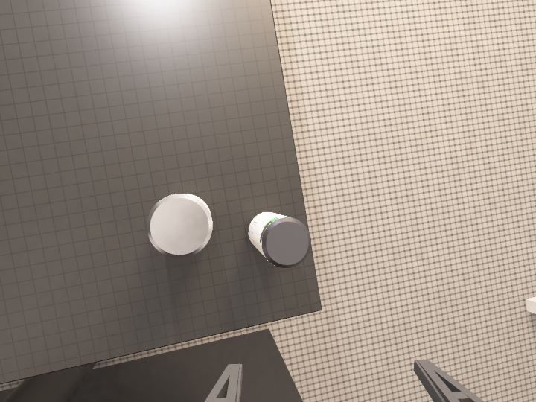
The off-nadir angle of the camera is 9 degrees.
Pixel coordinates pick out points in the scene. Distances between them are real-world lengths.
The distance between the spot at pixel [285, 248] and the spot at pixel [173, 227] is 11.6 centimetres.
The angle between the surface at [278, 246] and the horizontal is 0 degrees.
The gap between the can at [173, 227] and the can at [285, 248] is 5.1 centimetres.
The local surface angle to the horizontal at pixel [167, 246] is 0 degrees.
